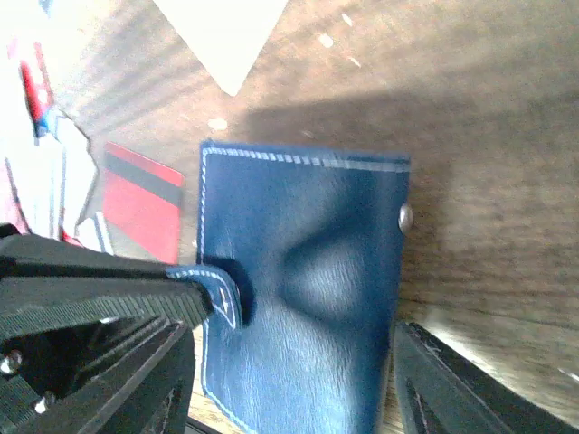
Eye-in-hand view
Question: Tell me the distance from the viewpoint to the spot at (13,243).
A. 23 centimeters
B. 8 centimeters
C. 13 centimeters
D. 5 centimeters
Answer: C.

Question: Range to the spot at (372,381)?
A. 10 centimeters
B. 6 centimeters
Answer: A.

Question: Tell me the distance between the spot at (286,286) and the spot at (372,381).
A. 2 centimeters
B. 1 centimeter
C. 4 centimeters
Answer: C.

Question: what is distance of the spot at (303,193) to the camera
A. 10 centimeters
B. 5 centimeters
C. 21 centimeters
Answer: A.

Question: Pick the farther one: the spot at (15,67) or the spot at (286,286).
A. the spot at (286,286)
B. the spot at (15,67)
Answer: B.

Question: From this vantage point, how far off is the spot at (322,130)?
A. 12 centimeters
B. 8 centimeters
Answer: A.

Question: Compute the depth of the spot at (404,109) in camera coordinates.
A. 21 centimeters
B. 5 centimeters
C. 10 centimeters
Answer: C.

